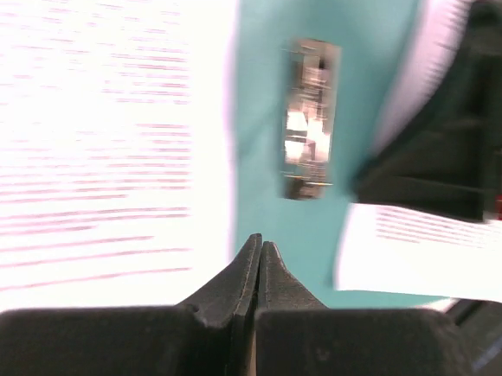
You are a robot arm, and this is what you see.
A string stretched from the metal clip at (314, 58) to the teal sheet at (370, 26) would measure 4.3 centimetres.
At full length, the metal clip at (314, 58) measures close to 9.8 centimetres.
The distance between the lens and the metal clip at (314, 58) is 20.4 centimetres.
